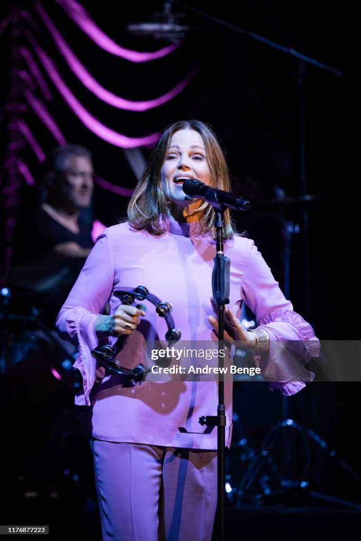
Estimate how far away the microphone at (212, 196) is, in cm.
735.7
